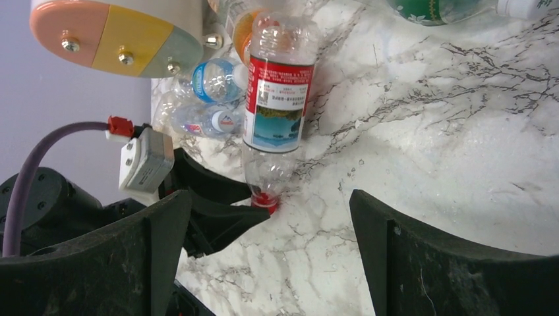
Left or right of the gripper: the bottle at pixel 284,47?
right
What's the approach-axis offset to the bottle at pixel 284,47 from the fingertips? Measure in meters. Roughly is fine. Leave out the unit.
0.16
